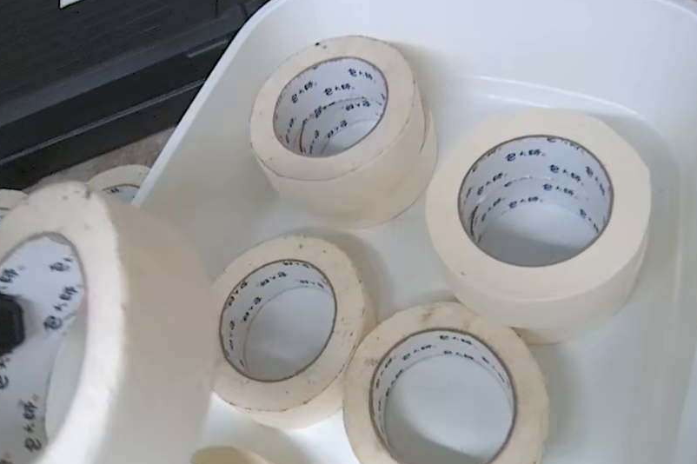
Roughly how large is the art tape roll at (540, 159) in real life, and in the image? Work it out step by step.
Real size ≈ 12.3 cm
Edges: (485, 316), (598, 119)
Size in pixels = √((598 - 485)² + (316 - 119)²) = 227 px
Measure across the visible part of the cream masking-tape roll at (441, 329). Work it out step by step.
Real size ≈ 11.4 cm
Edges: (350, 364), (541, 459)
Size in pixels = √((541 - 350)² + (459 - 364)²) = 213 px
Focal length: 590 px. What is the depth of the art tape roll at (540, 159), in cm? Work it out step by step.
Depth = focal length × real size / size in pixels = 590 × 12.3 / 227 = 32.0 cm
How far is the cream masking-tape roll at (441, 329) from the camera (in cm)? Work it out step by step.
Depth = focal length × real size / size in pixels = 590 × 11.4 / 213 = 31.6 cm
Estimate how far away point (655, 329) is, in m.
0.342
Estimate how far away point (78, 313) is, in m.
0.236
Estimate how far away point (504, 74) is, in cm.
43.0
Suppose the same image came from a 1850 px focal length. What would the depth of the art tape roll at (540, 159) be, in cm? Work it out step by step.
Depth = focal length × real size / size in pixels = 1850 × 12.3 / 227 = 100.2 cm
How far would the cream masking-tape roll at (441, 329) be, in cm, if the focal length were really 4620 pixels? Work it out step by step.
Depth = focal length × real size / size in pixels = 4620 × 11.4 / 213 = 247.3 cm
